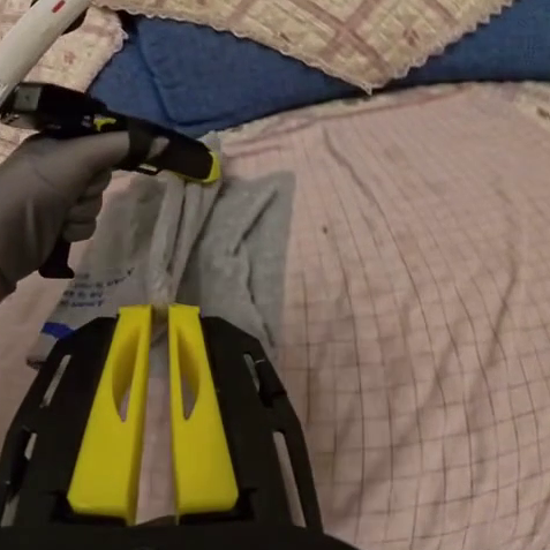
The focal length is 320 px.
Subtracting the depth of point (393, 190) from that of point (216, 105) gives 24.8 centimetres.
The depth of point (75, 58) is 57.1 centimetres.
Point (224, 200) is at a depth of 46.1 centimetres.
